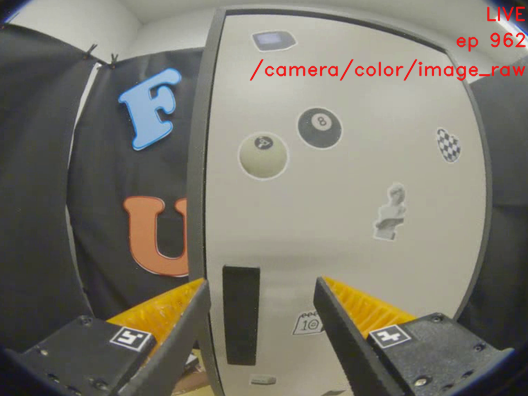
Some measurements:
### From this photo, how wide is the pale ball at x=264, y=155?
~1.6 inches

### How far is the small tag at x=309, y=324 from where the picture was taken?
~7.6 inches

